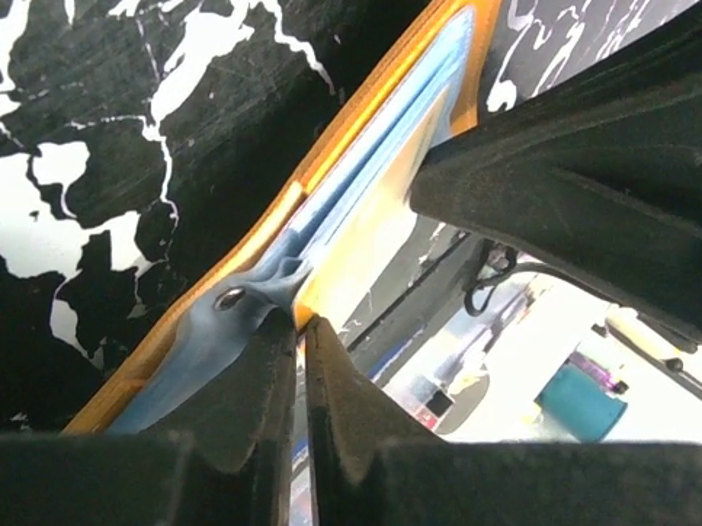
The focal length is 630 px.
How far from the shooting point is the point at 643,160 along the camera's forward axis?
0.444ft

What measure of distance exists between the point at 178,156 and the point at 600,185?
0.093 m

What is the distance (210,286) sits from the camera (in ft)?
0.367

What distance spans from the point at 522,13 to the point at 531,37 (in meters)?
0.020

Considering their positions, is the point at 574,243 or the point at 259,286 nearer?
the point at 259,286

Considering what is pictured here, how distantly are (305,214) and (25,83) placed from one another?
0.060m

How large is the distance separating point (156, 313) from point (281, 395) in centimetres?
3.8

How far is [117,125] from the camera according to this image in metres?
0.080

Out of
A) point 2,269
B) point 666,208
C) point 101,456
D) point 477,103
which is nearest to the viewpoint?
point 101,456

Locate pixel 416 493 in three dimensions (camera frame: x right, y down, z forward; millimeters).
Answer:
(3, 12, 32)

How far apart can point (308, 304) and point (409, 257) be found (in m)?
0.115

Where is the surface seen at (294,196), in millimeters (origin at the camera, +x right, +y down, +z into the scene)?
(-10, -12, 113)

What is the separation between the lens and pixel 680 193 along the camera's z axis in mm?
136

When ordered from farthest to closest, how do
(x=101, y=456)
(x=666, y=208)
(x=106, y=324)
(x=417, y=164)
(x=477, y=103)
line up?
(x=477, y=103)
(x=417, y=164)
(x=666, y=208)
(x=106, y=324)
(x=101, y=456)

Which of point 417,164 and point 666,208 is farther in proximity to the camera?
point 417,164

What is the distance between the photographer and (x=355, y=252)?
153 millimetres

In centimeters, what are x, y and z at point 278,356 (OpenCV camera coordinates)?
(-1.3, 1.6, 10.9)

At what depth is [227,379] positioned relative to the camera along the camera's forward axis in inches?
3.82

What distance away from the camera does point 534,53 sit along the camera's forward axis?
8.01 inches

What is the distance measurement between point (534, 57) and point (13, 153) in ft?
0.581

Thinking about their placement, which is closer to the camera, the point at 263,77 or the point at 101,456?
the point at 101,456

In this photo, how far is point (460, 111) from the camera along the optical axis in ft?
0.545

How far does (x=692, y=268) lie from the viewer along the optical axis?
0.141 m
